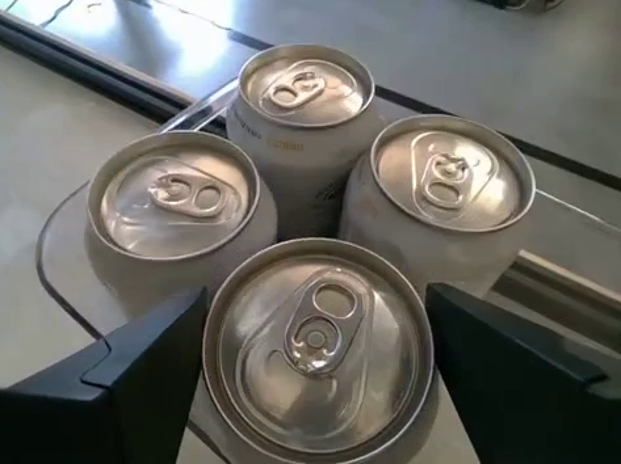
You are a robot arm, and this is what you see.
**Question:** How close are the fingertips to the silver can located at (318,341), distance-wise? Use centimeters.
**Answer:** 1.9 centimeters

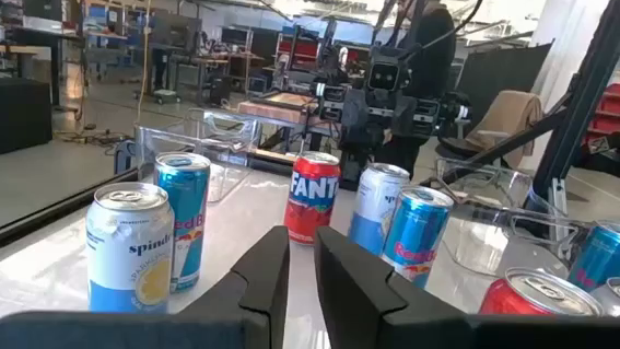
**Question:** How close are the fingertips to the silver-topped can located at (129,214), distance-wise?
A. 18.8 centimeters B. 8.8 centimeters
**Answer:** A

